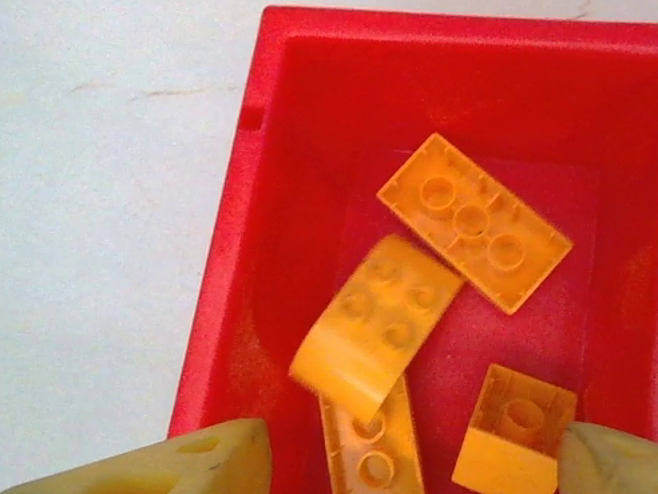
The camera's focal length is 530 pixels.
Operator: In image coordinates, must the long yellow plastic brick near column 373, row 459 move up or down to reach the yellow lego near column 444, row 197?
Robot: up
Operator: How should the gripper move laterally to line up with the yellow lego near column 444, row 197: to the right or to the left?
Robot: right
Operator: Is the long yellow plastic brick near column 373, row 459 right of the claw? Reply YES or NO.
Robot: NO
